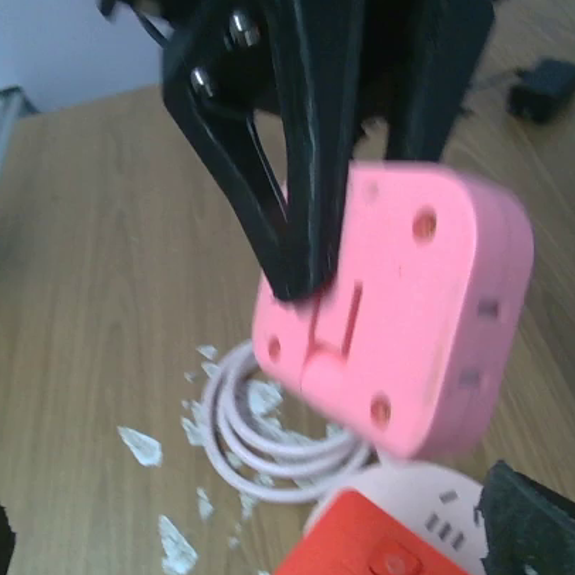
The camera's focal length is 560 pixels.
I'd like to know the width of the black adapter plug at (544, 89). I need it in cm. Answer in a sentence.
The black adapter plug at (544, 89) is approximately 5.6 cm in width.
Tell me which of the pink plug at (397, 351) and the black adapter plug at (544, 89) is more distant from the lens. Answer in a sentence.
Looking at the pink plug at (397, 351) and the black adapter plug at (544, 89), the one further back is the black adapter plug.
